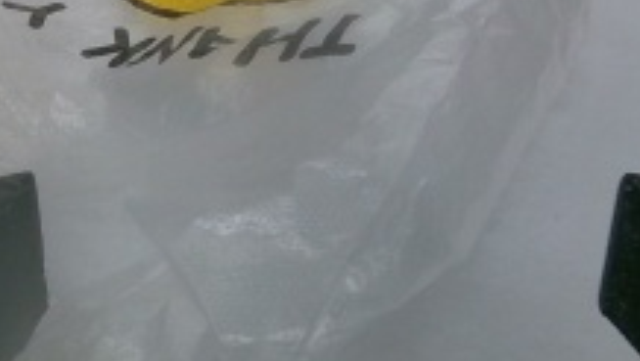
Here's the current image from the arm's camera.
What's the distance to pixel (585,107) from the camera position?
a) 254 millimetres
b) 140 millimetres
a
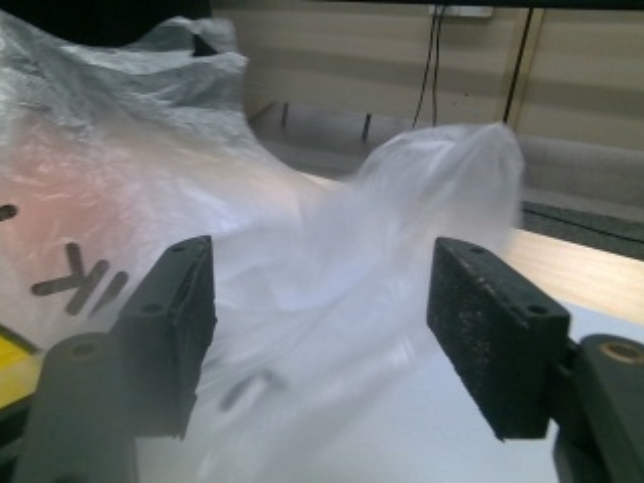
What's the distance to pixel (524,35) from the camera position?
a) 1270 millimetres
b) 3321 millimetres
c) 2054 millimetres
a
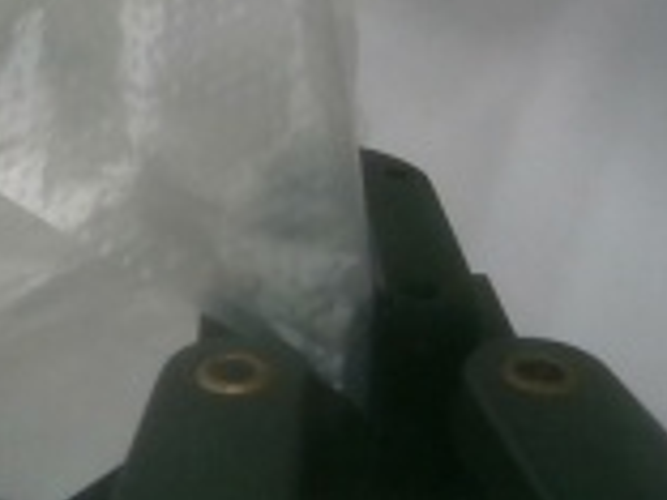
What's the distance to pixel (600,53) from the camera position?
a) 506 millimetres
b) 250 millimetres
b
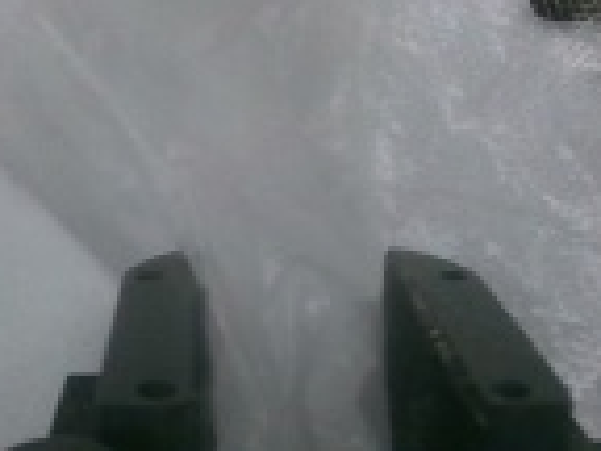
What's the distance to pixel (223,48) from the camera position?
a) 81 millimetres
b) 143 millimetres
b
